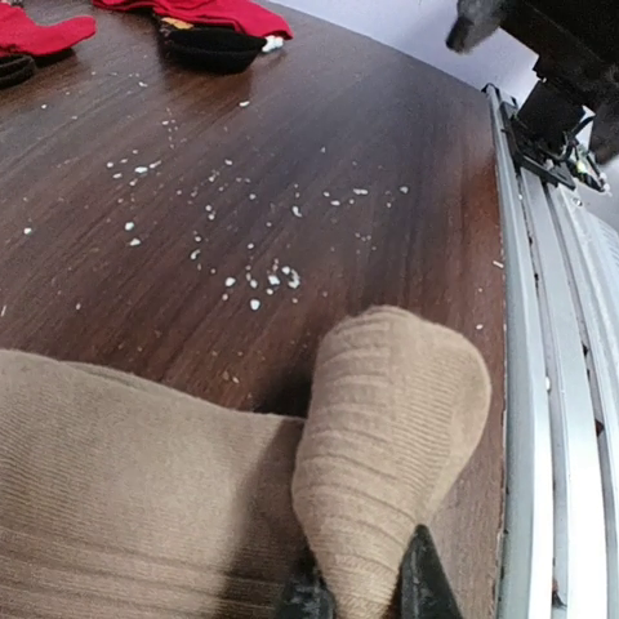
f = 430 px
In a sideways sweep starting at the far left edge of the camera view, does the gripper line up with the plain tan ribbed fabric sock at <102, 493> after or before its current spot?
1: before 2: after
1

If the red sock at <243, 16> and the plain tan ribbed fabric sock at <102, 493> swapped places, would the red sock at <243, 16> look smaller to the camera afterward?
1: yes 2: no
2

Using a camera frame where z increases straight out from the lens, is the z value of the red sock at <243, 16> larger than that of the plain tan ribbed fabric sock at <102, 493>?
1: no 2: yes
2

